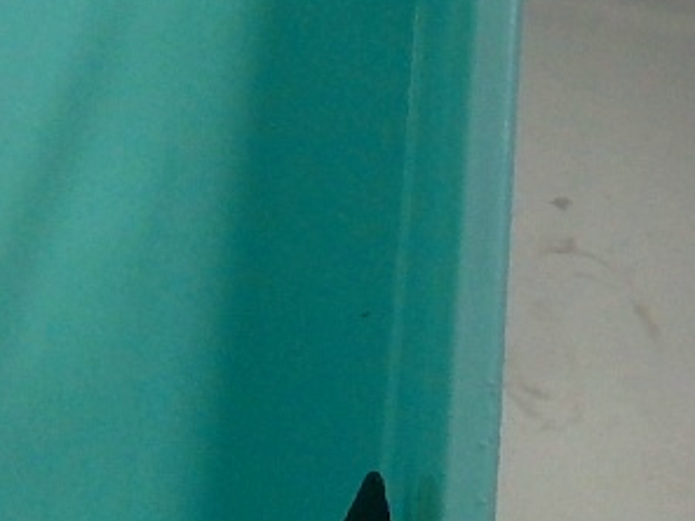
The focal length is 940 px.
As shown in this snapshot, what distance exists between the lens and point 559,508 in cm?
29.9

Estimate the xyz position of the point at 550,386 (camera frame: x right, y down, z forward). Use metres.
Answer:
(0.068, 0.042, 0.317)

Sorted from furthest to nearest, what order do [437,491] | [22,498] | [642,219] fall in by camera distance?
1. [642,219]
2. [22,498]
3. [437,491]

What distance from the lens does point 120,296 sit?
0.601ft

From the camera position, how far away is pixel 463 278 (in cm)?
8.2

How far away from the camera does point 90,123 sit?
18.9cm

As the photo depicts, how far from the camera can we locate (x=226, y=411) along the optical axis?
7.01 inches

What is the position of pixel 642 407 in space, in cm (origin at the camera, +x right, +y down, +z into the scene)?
(9.8, 4.9, 31.6)

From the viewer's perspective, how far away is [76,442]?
0.178 m

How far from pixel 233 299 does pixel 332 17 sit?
6.0 cm

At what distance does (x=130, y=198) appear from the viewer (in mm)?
186

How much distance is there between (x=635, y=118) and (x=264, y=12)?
21.8cm

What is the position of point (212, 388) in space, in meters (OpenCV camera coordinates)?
(-0.025, 0.024, 0.179)

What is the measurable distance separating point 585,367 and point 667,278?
48 mm

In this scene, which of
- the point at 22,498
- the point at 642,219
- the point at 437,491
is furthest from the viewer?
the point at 642,219

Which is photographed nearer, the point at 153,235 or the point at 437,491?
the point at 437,491

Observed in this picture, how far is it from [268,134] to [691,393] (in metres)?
0.198

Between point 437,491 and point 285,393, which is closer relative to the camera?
point 437,491

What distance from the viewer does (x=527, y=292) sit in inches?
13.05

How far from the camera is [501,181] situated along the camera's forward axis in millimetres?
78

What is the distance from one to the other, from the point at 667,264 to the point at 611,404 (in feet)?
0.196

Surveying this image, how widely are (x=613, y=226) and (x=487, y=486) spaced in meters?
0.286
